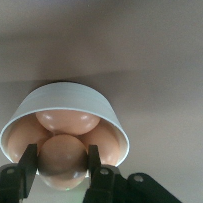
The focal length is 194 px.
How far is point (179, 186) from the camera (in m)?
0.341
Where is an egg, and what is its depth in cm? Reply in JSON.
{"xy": [63, 161], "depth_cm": 14.5}
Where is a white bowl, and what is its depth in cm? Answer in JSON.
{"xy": [66, 97], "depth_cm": 15.5}
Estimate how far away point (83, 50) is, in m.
0.162
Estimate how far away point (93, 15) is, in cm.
14.3
